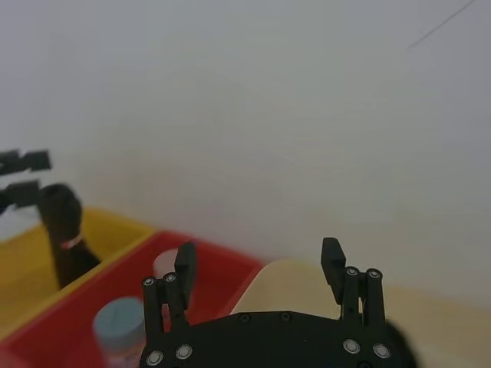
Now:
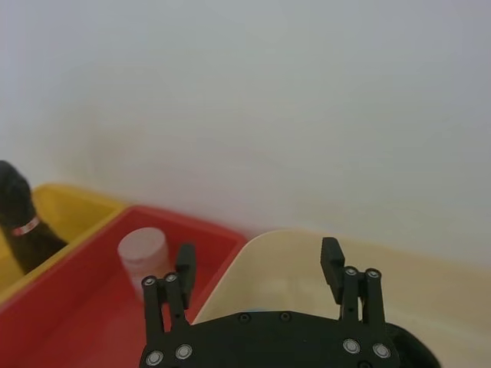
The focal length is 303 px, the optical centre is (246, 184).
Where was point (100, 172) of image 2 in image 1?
[133, 200]
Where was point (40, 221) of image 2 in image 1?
[82, 238]
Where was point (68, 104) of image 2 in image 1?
[116, 141]
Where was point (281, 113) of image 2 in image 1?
[302, 162]
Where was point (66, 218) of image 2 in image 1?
[94, 239]
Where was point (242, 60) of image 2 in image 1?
[274, 120]
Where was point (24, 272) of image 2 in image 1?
[60, 287]
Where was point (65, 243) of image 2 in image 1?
[99, 261]
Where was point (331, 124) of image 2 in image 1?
[341, 174]
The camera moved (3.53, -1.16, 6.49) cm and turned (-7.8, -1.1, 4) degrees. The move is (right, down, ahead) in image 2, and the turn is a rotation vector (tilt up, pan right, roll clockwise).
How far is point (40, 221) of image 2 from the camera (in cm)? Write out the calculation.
Match in image 1: (82, 238)
Lens distortion: small
Without the rotation = (82, 238) rotated by (7.8, 1.1, -4) degrees = (95, 207)
Parallax in x = 95 − 40 = 55 px
Pixels from centre = 95 − 246 = -151 px
Depth = (focal length × move right − pixels from centre × move ahead) ÷ parallax = (303 × 3.53 − (-151) × 6.49) ÷ 55 = (1069.59 − (-979.99)) ÷ 55 = 2049.58 ÷ 55 = 37.3 cm
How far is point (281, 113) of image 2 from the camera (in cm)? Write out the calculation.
Match in image 1: (302, 162)
Lens distortion: small
Without the rotation = (302, 162) rotated by (7.8, 1.1, -4) degrees = (306, 116)
Parallax in x = 306 − 281 = 25 px
Pixels from centre = 306 − 246 = 60 px
Depth = (focal length × move right − pixels from centre × move ahead) ÷ parallax = (303 × 3.53 − 60 × 6.49) ÷ 25 = (1069.59 − 389.4) ÷ 25 = 680.19 ÷ 25 = 27.2 cm
